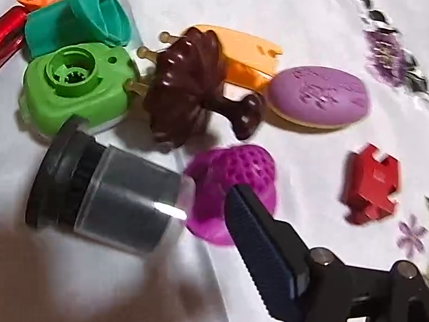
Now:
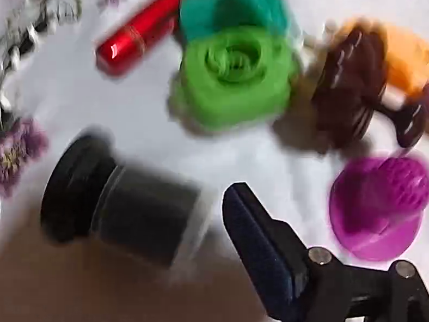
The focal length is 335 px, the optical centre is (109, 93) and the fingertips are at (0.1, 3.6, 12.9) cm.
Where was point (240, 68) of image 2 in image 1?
[77, 78]
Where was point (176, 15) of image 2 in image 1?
[22, 32]
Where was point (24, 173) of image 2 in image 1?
out of view
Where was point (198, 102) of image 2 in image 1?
[40, 113]
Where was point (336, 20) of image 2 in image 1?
[179, 28]
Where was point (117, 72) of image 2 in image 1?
out of view
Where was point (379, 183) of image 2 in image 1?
[219, 174]
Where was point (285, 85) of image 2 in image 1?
[120, 92]
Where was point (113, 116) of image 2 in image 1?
out of view
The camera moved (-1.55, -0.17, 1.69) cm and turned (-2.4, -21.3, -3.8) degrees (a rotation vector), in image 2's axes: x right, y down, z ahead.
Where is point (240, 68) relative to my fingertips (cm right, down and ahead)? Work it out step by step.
Same point in image 1: (77, 78)
Lens distortion: too large to triangulate
Estimated depth ≈ 15.5 cm
Right of the camera ≈ 6.4 cm
Down from the camera ≈ -1.2 cm
Offset = (right, down, depth) − fingertips = (6.4, -1.2, 15.5) − (0.1, 3.6, 12.9) = (6.3, -4.8, 2.6) cm
Would the fingertips close on that exact spot? no
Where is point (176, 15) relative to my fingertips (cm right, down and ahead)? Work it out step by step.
Same point in image 1: (22, 32)
Lens distortion: too large to triangulate
Estimated depth ≈ 21.9 cm
Right of the camera ≈ 4.5 cm
Down from the camera ≈ -5.2 cm
Offset = (right, down, depth) − fingertips = (4.5, -5.2, 21.9) − (0.1, 3.6, 12.9) = (4.4, -8.8, 9.0) cm
Would the fingertips close on that exact spot? no
